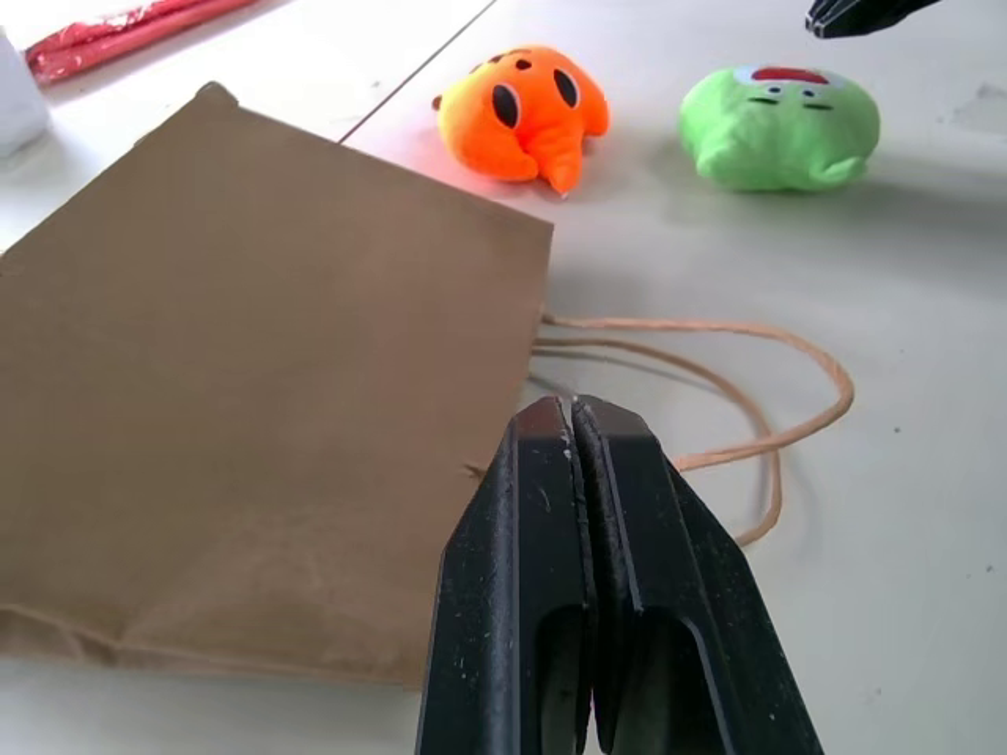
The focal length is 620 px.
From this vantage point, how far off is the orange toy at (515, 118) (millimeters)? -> About 308 mm.
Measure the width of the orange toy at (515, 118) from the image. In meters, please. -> Close to 0.069 m.
